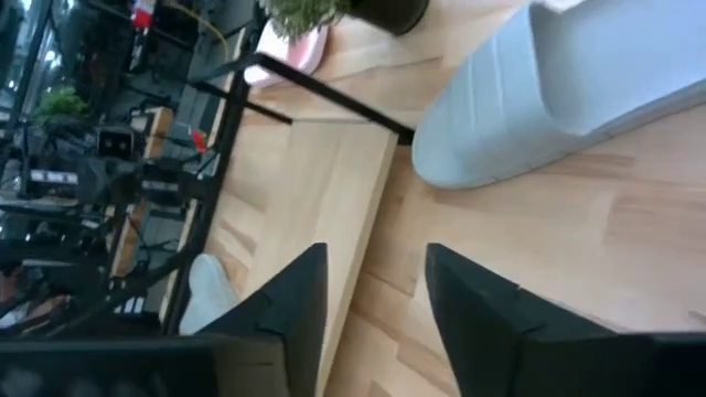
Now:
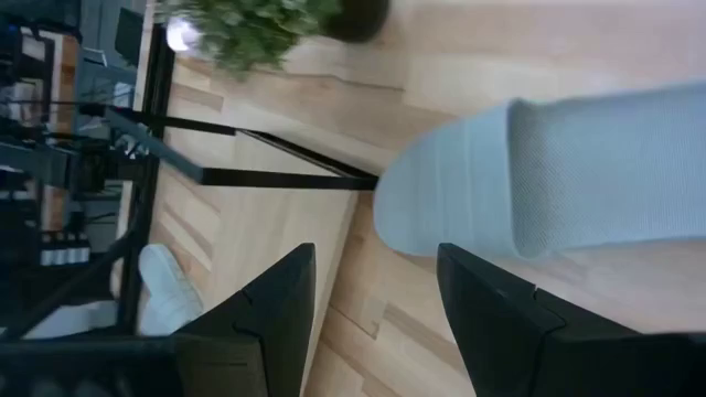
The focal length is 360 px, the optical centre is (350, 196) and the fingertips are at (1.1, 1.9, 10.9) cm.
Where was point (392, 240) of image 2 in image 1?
[430, 174]
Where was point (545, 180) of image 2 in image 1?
[571, 68]
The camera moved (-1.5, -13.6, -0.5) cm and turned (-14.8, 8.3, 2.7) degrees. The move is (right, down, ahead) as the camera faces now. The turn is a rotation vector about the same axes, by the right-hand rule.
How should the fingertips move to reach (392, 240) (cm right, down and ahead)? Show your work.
Match in image 1: (430, 174)
Lens distortion: small
With the camera's turn undone = (430, 174) rotated by (14.8, -8.3, -2.7) degrees = (376, 76)
Disparity in y = 76 − 240 = -164 px
Pixels from centre = 76 − 196 = -120 px
Depth = (focal length × move down − pixels from centre × move ahead) / disparity = (360 × (-13.6) − (-120) × (-0.5)) / (-164) = (-4896 − 60) / (-164) = -4956 / (-164) = 30.2 cm
Right of the camera = (x − centre x) × depth / focal length = (392 − 350) × 30.2 / 360 = 3.5 cm
Down from the camera = (y − centre y) × depth / focal length = (240 − 196) × 30.2 / 360 = 3.7 cm
Offset = (right, down, depth) − fingertips = (3.5, 3.7, 30.2) − (1.1, 1.9, 10.9) = (2.4, 1.8, 19.3) cm
Would the fingertips close on that exact spot? no
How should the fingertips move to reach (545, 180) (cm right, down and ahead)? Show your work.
Match in image 1: (571, 68)
Lens distortion: small
With the camera's turn undone = (571, 68) rotated by (14.8, -8.3, -2.7) degrees = (520, -45)
Disparity in y = -45 − 180 = -225 px
Pixels from centre = -45 − 196 = -241 px
Depth = (focal length × move down − pixels from centre × move ahead) / disparity = (360 × (-13.6) − (-241) × (-0.5)) / (-225) = (-4896 − 120.5) / (-225) = -5016.5 / (-225) = 22.3 cm
Right of the camera = (x − centre x) × depth / focal length = (545 − 350) × 22.3 / 360 = 12.1 cm
Down from the camera = (y − centre y) × depth / focal length = (180 − 196) × 22.3 / 360 = -1.0 cm
Offset = (right, down, depth) − fingertips = (12.1, -1.0, 22.3) − (1.1, 1.9, 10.9) = (11.0, -2.9, 11.4) cm
Would the fingertips close on that exact spot? no
